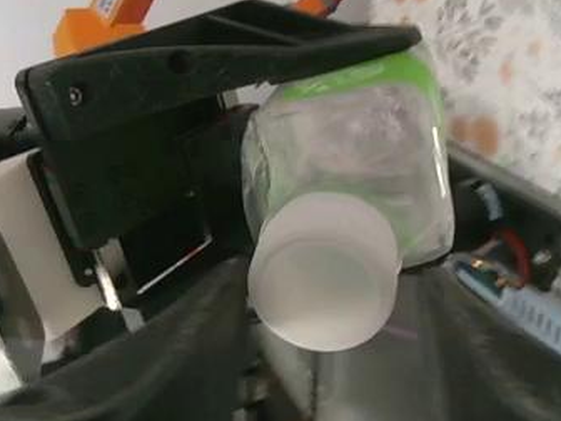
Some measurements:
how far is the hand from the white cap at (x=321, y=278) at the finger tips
0.6 in
